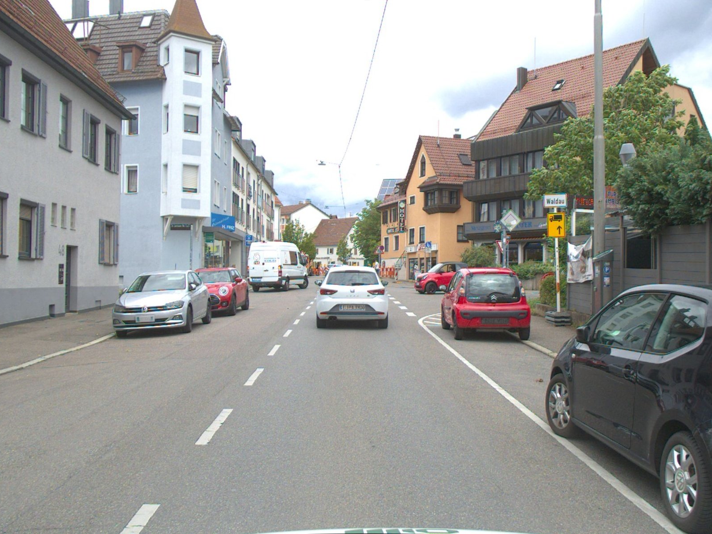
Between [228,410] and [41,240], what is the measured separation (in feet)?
45.2

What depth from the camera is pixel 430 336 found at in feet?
51.1

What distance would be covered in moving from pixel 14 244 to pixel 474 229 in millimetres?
36799

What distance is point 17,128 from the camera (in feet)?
58.7

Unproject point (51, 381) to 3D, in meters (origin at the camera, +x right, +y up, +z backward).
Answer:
(-4.25, -1.52, -10.09)

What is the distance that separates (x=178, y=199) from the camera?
38523 mm

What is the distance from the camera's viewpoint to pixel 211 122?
130ft

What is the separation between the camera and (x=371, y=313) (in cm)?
1633

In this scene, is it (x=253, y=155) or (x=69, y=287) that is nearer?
(x=69, y=287)

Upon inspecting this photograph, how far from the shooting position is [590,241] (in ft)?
55.1

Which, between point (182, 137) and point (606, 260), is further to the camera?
point (182, 137)

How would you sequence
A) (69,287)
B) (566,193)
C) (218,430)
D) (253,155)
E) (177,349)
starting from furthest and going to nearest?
(253,155) > (69,287) > (566,193) > (177,349) > (218,430)

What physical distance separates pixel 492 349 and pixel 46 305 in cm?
1270

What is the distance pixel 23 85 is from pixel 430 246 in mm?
34033

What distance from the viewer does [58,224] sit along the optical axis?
20.5 metres

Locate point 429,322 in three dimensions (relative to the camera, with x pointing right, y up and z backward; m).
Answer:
(1.96, -1.41, -19.26)

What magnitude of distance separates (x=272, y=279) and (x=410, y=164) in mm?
26693

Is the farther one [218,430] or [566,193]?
[566,193]

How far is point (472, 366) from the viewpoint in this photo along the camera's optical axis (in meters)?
11.0

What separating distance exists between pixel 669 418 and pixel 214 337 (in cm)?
1188

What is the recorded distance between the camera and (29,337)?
51.6ft

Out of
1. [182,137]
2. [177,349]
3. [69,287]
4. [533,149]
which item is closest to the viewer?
[177,349]

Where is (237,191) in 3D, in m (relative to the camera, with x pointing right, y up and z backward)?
(-10.31, 6.25, -62.53)
